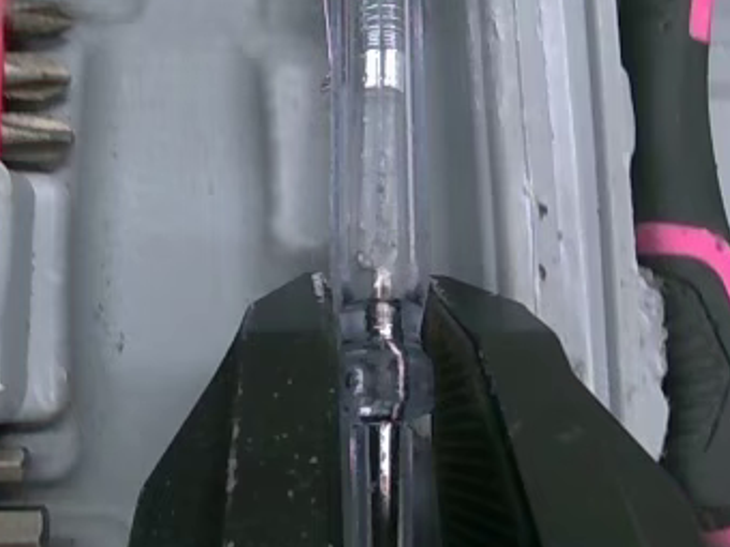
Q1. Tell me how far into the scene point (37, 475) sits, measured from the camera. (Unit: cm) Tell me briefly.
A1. Relative to the camera, point (37, 475) sits at a depth of 9.7 cm.

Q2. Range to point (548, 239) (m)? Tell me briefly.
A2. Point (548, 239) sits 0.108 m from the camera.

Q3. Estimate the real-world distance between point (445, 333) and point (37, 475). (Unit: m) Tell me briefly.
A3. A straight line from point (445, 333) to point (37, 475) would be 0.050 m long.

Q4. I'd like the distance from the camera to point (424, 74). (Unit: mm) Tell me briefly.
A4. The distance from the camera to point (424, 74) is 112 mm.

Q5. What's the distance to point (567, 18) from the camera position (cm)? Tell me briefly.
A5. The range from the camera to point (567, 18) is 11.7 cm.

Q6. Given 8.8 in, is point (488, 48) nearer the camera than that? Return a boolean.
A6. true

